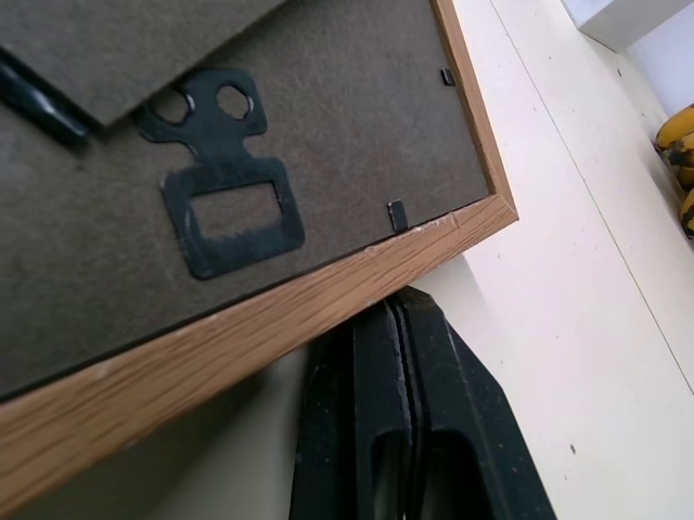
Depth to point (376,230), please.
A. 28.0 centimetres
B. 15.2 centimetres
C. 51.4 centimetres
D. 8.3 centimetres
D
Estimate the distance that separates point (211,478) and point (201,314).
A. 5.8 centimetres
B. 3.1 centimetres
B
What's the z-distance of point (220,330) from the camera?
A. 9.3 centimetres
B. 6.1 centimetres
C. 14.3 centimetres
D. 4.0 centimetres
B
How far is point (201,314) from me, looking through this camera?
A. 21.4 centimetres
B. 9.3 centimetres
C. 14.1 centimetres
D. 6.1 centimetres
D
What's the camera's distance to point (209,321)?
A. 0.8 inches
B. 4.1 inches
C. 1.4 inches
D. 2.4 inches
D
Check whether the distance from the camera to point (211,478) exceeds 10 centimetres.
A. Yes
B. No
B
